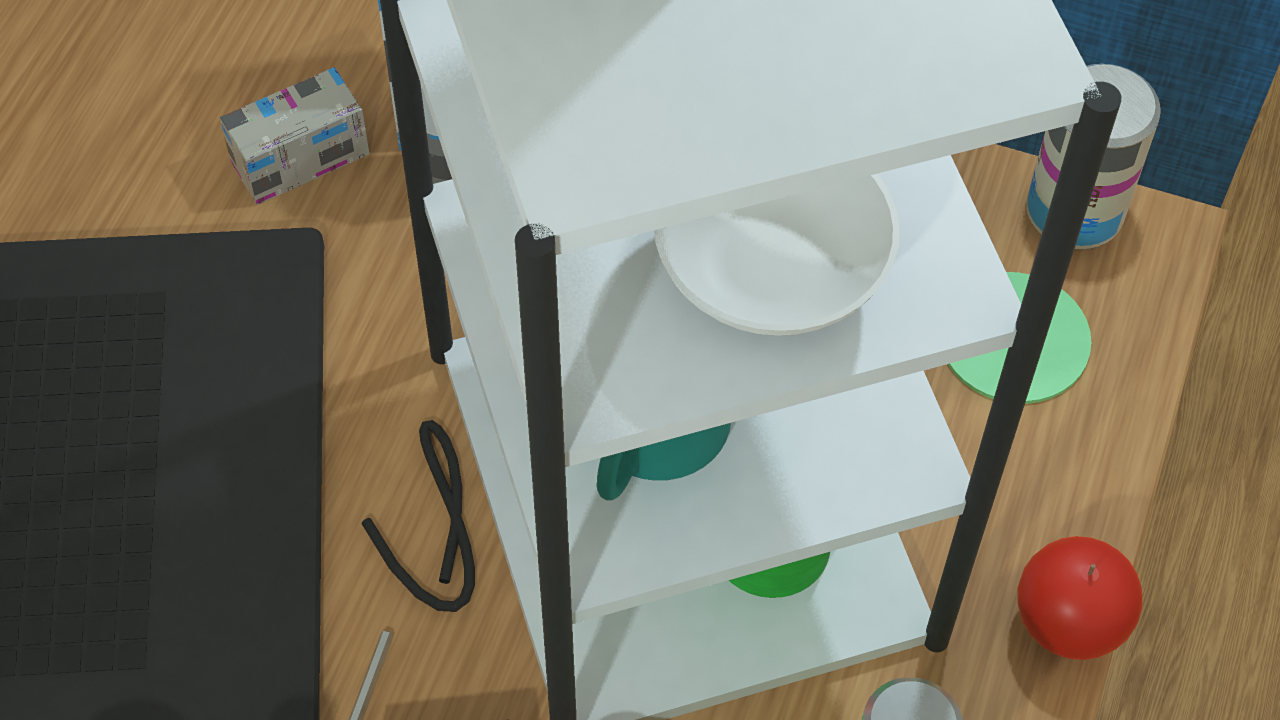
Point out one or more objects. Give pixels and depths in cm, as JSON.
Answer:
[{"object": "laptop", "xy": [161, 476], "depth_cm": 135.9}, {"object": "bowl", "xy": [787, 257], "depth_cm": 102.6}]

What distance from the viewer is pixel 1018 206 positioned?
1.48 m

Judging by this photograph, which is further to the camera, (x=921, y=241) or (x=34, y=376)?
(x=34, y=376)

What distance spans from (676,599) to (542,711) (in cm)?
10.4

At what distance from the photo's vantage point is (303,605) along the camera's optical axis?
131.5cm

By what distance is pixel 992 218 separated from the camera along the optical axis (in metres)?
1.48

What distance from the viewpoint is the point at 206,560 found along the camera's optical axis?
1330mm

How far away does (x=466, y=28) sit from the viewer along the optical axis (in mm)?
880

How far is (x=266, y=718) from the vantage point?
1278 millimetres

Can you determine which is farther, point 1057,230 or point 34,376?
point 34,376

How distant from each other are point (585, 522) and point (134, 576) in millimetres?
328

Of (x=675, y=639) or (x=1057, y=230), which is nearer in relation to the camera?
(x=1057, y=230)

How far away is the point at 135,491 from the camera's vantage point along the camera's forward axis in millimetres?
1353

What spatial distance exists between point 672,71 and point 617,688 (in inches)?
20.42

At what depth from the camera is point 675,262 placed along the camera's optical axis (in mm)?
1007

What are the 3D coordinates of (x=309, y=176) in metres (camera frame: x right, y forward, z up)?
(-0.223, 1.484, 0.124)

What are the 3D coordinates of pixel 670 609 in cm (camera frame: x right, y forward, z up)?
(1.8, 131.4, -14.9)

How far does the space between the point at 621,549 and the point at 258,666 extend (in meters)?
0.28
